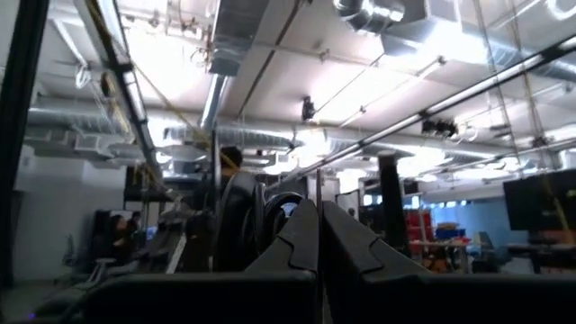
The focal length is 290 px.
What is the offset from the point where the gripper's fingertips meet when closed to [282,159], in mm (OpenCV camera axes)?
(-175, -88, 5378)

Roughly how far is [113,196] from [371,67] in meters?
4.50

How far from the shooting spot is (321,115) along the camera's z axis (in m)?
4.71

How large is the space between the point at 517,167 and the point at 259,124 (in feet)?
14.43

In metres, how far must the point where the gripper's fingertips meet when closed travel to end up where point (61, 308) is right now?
1.07

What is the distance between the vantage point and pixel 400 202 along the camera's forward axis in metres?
1.74

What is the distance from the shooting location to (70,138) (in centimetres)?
435.8

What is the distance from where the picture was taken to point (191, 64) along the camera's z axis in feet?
10.23

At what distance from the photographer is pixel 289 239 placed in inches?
2.86

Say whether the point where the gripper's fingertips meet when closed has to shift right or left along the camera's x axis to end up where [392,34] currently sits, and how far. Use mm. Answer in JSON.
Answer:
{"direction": "right", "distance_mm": 854}

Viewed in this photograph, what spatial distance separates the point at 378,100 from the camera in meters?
4.23

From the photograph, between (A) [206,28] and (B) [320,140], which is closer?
(A) [206,28]

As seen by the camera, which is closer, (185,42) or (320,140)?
(185,42)

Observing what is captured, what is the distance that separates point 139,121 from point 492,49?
11.627ft

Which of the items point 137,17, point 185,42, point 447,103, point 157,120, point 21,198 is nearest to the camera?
point 137,17

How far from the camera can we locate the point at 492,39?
8.790 feet

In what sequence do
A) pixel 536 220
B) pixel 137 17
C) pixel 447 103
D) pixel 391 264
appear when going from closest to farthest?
pixel 391 264 < pixel 536 220 < pixel 137 17 < pixel 447 103

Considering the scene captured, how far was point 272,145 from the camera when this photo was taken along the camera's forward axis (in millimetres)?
4928

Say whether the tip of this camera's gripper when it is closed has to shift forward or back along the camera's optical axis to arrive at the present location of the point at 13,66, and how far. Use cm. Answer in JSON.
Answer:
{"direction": "forward", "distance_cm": 42.6}

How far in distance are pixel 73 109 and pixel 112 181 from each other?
161.2 cm

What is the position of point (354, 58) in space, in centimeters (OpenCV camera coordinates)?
(72.7, -121.3, 335.6)

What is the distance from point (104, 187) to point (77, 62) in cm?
240.6

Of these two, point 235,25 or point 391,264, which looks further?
point 235,25

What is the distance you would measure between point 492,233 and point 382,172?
14.490 feet

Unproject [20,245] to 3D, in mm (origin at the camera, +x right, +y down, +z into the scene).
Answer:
(-4035, 1219, 4311)

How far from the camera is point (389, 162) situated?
1.83 meters

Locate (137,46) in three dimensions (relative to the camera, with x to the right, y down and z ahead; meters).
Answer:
(-1.498, -1.141, 2.823)
